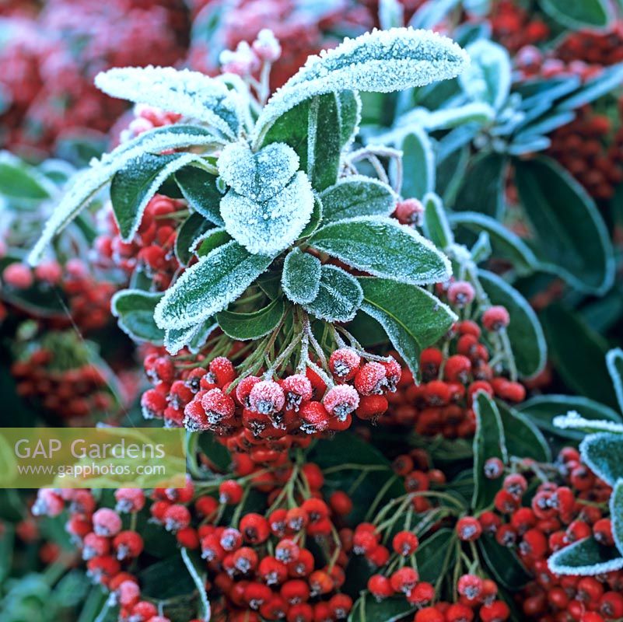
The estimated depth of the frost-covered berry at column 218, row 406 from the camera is 25 cm.
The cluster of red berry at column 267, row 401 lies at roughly 24 cm from the camera.
